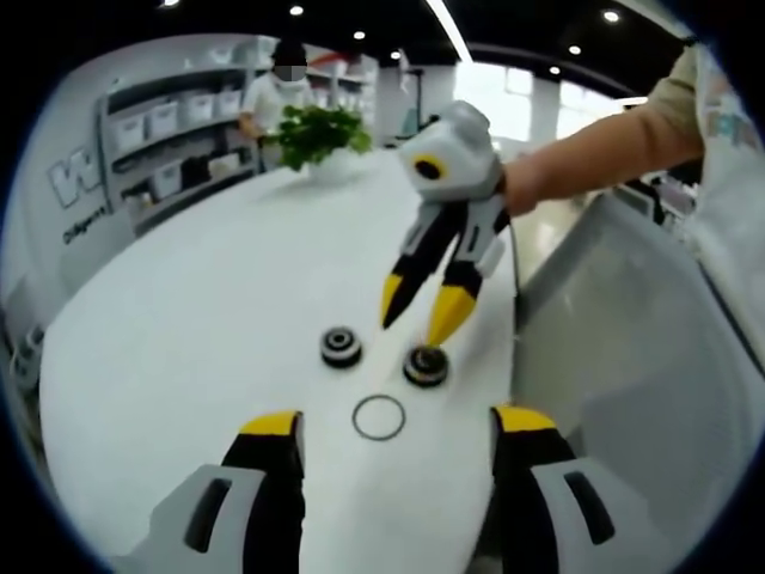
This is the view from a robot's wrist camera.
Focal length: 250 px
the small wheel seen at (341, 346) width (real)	4.0cm.
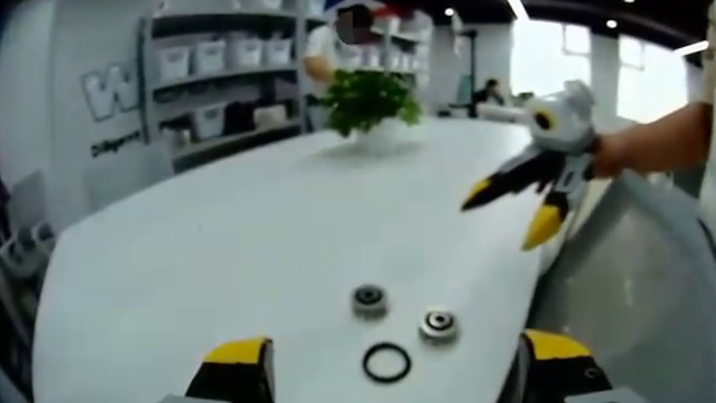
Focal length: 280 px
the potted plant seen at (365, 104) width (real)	31.1cm.
